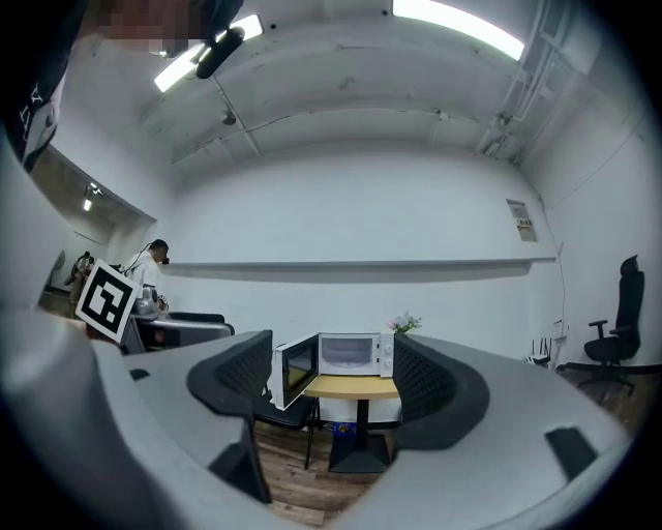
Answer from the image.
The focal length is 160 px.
- Could you tell me how far apart the spot at [424, 156] and the spot at [381, 373] really are, in cm?
= 222
- Could you tell me how far apart the spot at [334, 179] and the spot at [369, 273] really are, in cm?
= 104
- Could you tell me how far apart the spot at [282, 184] and the spot at [213, 257] really are, in cm?
= 112
- Is the spot at [334, 179] less than 70 centimetres from the camera?
= no
- Give me the range from the camera to the spot at [381, 373]. (in cm)
= 69
- In this image, is the spot at [282, 184] over 330 centimetres away from the camera?
= no
- Between the spot at [450, 225] and the spot at [424, 156], which is further from where the shot was taken?
= spot at [424, 156]
- How far is the spot at [213, 257] from me, looking through this camera, in cm?
= 147
